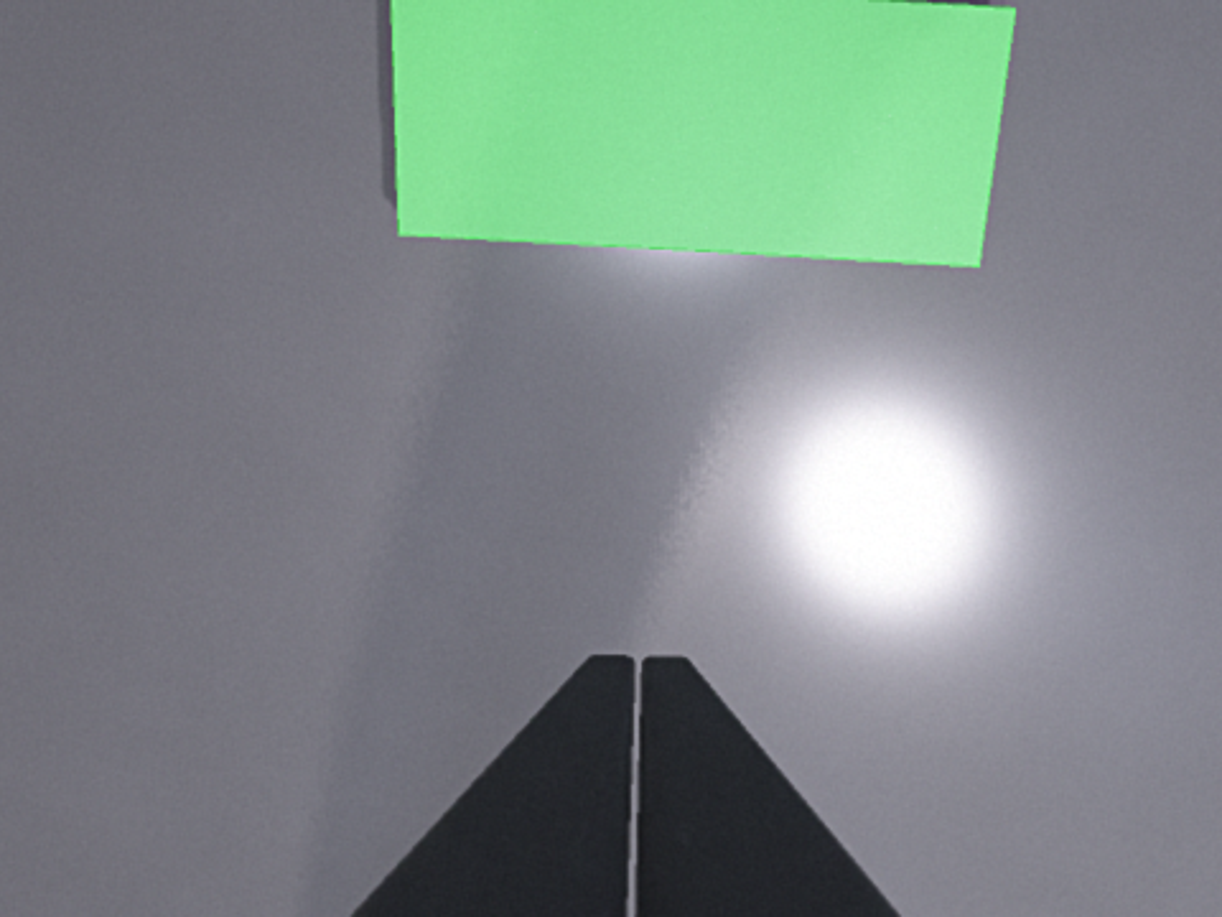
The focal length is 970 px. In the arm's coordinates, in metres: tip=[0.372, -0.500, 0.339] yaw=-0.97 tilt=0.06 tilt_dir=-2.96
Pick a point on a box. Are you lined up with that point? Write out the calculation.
Box: pixel (701, 123)
Going straight down, the gripper lands at: (665, 334)
Gap right in the image ~ 0.009 m
Gap up in the image ~ 0.077 m
Image right, in the arm's axes = (cos(yaw), sin(yaw)) = (cos(-0.97), sin(-0.97)) = (0.565, -0.825)
Image up, in the arm's axes = (-sin(yaw), cos(yaw)) = (0.825, 0.565)
Move = gap right * image right + gap up * image up = 0.009 * (0.565, -0.825) + 0.077 * (0.825, 0.565) = (0.069, 0.036) m
Goal = tip + move = (0.372, -0.500) + (0.069, 0.036) = (0.441, -0.464) m
Distance to move = sqrt(0.069**2 + 0.036**2) = 0.078 m
Lined up (within 0.02 m)? 0.078 >= 0.02, so no
